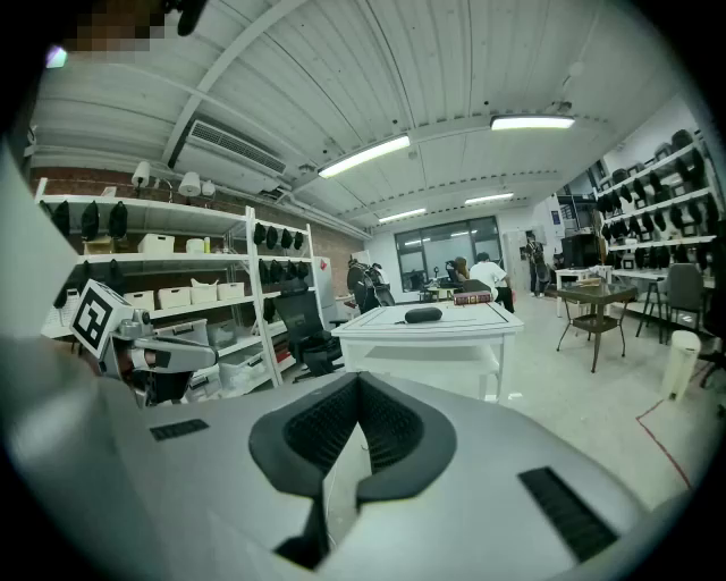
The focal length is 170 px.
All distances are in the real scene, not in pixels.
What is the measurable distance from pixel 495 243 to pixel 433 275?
2.238 m

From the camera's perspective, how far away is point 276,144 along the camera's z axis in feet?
5.688

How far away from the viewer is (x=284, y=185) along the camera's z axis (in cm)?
246.0

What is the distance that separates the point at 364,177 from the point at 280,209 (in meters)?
1.696

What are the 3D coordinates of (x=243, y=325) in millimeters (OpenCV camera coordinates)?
(-1582, 486, 1982)

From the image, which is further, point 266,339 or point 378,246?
point 378,246

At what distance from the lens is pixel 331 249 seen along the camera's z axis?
4336 mm

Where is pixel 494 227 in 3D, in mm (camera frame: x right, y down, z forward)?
(4123, -1916, 4459)

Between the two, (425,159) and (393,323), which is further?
(425,159)

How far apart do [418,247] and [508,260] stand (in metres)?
2.853

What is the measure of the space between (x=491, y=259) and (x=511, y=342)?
18.141 feet

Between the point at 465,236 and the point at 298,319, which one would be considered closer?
the point at 298,319

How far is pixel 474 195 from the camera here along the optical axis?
151.80 inches

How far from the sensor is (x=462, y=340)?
0.569 metres

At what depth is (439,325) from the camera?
0.661 meters

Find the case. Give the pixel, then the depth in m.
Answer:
(422, 313), 0.732 m

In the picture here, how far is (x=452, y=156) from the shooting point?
2338mm

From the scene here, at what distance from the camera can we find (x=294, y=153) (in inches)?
78.77
